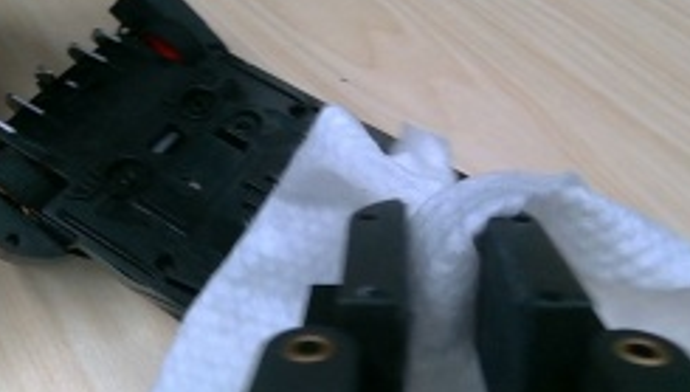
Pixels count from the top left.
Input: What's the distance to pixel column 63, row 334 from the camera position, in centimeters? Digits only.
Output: 16.4
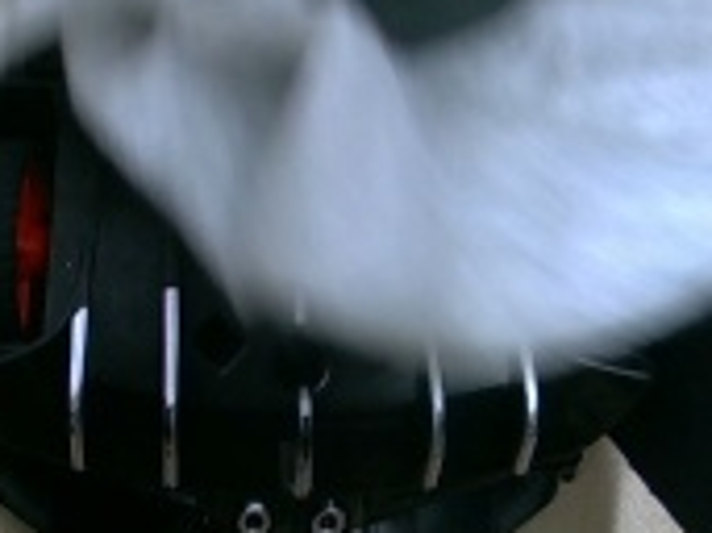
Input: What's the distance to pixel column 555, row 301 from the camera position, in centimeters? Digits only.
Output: 7.4
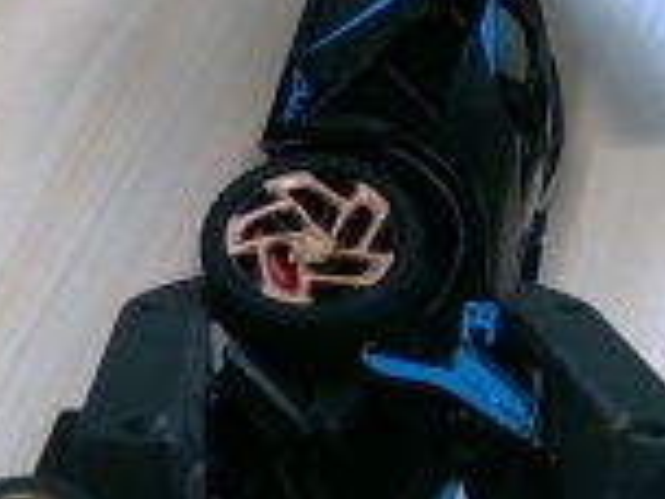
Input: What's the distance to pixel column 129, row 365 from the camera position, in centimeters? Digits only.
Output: 7.9
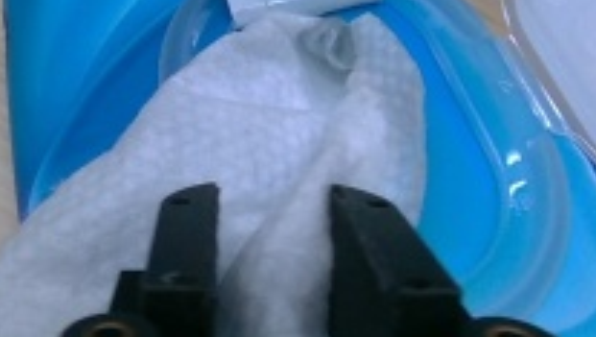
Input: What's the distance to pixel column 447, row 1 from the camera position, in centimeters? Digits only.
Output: 16.5
